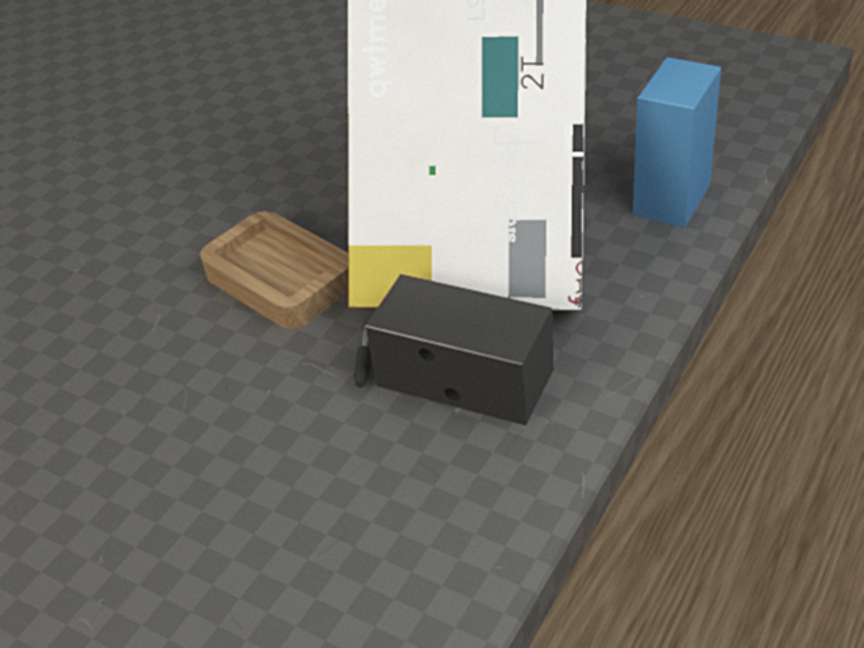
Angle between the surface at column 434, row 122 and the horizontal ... 51°
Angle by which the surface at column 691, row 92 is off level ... 0°
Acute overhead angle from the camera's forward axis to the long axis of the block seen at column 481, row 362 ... 61°
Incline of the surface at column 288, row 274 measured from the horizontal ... 0°
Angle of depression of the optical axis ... 43°
